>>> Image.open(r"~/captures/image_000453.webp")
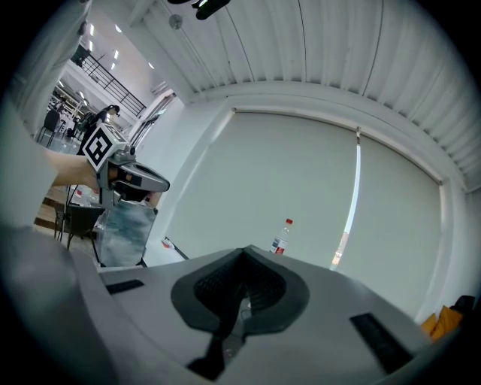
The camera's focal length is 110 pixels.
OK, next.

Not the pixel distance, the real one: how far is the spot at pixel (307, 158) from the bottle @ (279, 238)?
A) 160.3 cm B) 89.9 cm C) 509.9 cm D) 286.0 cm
B)
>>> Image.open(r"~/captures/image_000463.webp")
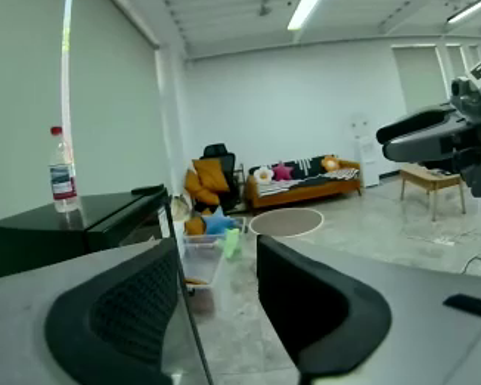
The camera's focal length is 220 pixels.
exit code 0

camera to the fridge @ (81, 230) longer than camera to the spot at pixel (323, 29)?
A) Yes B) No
B)
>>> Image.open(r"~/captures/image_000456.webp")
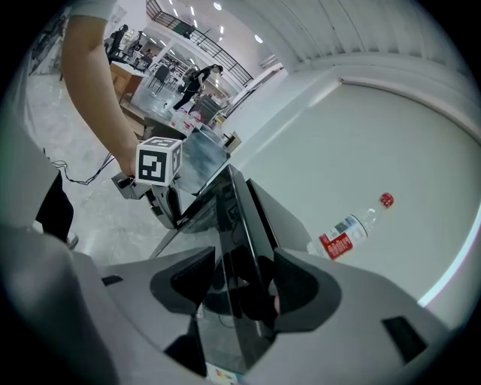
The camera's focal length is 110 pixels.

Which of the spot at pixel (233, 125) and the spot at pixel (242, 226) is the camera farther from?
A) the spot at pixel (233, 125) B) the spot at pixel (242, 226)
A)
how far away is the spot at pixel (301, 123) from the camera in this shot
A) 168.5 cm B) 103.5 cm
B)
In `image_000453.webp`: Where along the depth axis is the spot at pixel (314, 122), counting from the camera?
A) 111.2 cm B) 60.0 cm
A)
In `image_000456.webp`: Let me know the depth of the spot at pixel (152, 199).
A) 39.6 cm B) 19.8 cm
B)
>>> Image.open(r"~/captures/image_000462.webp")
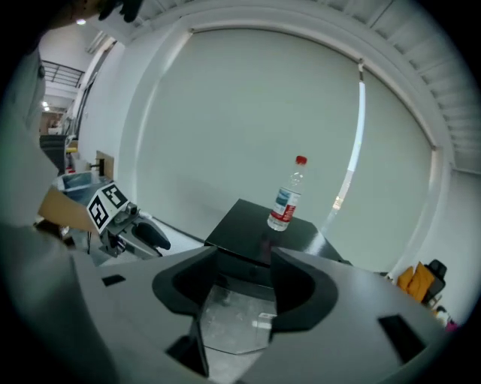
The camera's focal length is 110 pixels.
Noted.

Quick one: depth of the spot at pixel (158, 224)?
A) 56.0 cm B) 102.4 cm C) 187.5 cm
B)
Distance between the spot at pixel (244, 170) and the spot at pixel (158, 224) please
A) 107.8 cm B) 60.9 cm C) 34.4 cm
A)
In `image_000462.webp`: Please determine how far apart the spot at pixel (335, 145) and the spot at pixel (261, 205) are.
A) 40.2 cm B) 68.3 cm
B)
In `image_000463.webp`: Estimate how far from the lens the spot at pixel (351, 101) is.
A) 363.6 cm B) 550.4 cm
A)
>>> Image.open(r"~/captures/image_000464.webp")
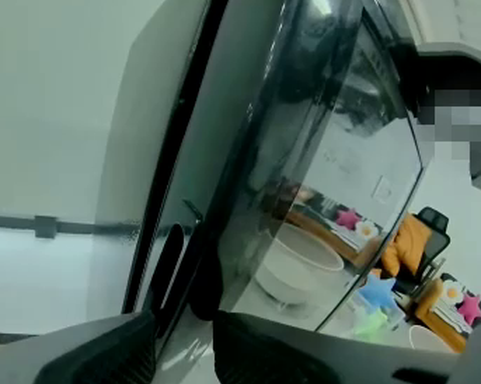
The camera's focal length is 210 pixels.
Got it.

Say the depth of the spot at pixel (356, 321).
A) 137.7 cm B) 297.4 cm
A)
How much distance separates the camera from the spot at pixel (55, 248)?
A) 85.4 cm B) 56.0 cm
B)
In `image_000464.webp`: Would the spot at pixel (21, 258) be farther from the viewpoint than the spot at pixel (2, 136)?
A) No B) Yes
B)
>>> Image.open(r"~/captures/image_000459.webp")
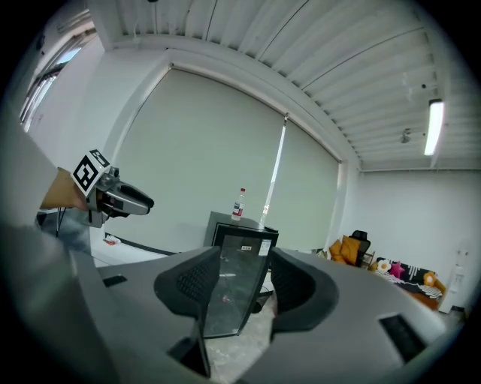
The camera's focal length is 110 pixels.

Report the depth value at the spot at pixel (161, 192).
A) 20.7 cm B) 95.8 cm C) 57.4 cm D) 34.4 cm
B)
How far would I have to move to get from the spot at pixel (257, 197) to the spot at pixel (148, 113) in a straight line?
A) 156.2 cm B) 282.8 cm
A)
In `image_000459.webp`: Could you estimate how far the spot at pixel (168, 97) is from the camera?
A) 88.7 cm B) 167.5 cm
A)
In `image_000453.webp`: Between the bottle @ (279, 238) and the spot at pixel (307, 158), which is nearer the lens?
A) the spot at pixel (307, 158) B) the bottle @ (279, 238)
B)
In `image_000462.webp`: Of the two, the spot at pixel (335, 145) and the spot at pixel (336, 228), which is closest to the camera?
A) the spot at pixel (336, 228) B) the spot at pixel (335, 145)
B)
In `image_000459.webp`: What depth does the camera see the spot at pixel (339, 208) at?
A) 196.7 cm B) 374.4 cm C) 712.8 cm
A)
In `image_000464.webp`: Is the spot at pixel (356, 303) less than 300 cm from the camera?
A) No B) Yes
B)
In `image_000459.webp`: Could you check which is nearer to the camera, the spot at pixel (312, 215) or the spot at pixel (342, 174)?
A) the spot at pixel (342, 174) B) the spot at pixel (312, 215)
B)
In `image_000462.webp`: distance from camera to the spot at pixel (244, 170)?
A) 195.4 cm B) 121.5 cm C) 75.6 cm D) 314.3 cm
C)
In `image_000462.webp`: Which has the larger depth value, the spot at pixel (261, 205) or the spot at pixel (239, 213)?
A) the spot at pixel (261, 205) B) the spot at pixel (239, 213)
A)
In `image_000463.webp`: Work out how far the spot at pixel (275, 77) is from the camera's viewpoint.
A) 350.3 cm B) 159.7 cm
A)
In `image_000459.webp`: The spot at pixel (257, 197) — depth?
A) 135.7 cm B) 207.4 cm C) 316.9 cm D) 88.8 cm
A)
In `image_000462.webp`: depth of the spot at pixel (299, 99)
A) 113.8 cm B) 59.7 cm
B)
